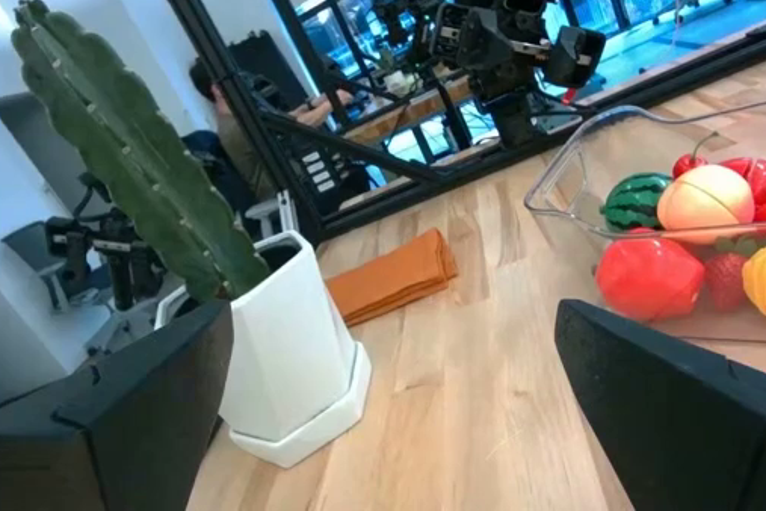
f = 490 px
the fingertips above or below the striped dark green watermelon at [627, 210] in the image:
Below.
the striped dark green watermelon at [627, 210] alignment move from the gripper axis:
Right 0.19 meters, down 0.06 meters.
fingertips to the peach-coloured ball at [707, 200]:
0.28 meters.
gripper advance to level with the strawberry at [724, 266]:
0.16 meters.
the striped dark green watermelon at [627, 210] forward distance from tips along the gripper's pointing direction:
0.26 meters.
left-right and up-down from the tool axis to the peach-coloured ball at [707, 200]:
Right 0.20 meters, down 0.03 meters.
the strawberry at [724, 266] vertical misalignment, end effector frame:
Down 0.06 meters.
